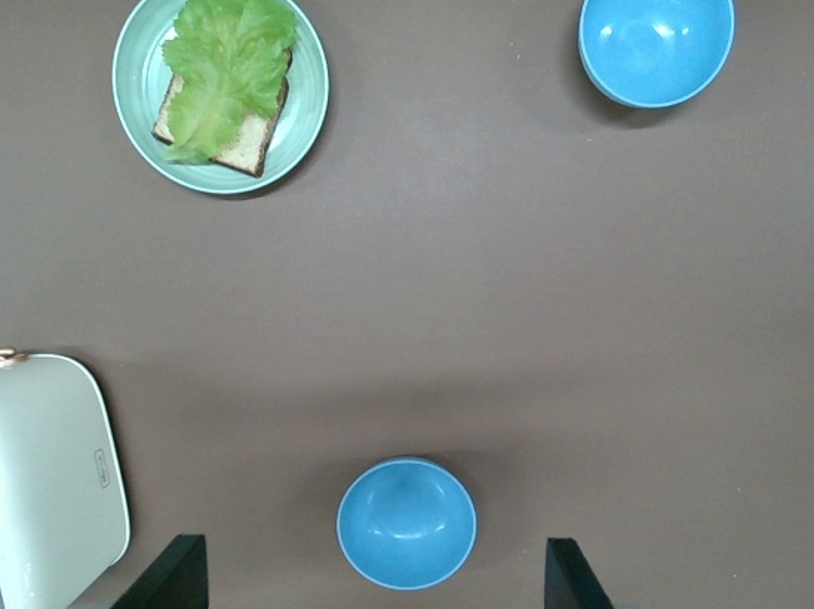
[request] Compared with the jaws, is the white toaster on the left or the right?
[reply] Left
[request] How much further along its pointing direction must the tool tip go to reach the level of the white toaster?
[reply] 28.0 cm
